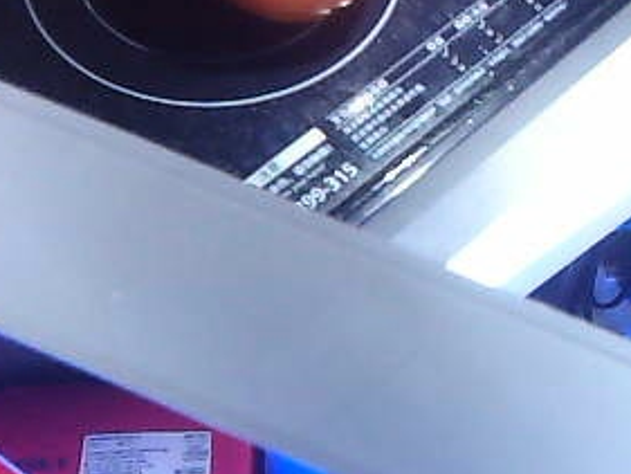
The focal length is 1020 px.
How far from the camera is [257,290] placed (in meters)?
0.138

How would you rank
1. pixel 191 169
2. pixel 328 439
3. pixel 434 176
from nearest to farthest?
1. pixel 328 439
2. pixel 191 169
3. pixel 434 176

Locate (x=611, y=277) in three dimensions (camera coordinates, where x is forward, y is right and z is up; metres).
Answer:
(0.837, 0.249, -0.032)

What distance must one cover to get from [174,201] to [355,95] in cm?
28.5

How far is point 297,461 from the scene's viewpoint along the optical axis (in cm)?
12.7

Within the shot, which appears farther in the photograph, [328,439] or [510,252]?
[510,252]

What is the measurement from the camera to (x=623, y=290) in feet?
2.801

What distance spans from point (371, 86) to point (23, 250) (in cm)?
29.4

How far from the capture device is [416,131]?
41.4 centimetres

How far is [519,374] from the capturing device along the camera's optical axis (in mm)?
128

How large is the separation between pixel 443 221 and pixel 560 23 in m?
0.099

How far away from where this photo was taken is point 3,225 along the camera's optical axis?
148mm

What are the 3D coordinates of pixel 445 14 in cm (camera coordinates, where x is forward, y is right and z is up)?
(44.0, 5.5, 9.4)

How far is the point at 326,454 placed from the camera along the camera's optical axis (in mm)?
126

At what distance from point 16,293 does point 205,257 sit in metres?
0.024

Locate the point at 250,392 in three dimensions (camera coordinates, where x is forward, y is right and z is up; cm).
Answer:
(13.2, -0.8, -2.0)

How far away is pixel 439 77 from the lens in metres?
0.426

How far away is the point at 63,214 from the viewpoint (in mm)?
147

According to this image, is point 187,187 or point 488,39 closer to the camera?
point 187,187

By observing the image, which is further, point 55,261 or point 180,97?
point 180,97

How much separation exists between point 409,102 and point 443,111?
1.4 cm

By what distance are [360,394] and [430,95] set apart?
0.305 meters

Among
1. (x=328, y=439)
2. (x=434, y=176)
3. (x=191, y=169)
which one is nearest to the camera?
(x=328, y=439)
